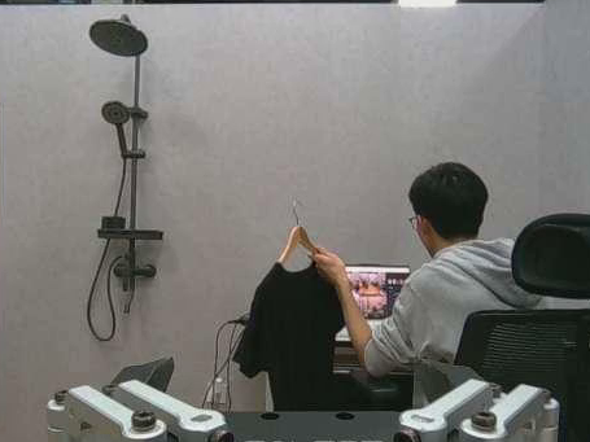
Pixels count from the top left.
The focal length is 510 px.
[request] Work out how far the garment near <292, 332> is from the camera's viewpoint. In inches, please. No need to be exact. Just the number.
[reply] 53
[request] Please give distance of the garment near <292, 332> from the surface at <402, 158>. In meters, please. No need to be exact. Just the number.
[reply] 1.27
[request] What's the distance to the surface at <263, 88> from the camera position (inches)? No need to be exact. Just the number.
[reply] 94
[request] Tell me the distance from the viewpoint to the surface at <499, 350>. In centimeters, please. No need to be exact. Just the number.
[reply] 102
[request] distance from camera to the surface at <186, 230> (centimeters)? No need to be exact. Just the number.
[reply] 234
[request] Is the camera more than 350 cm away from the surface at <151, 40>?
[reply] nope
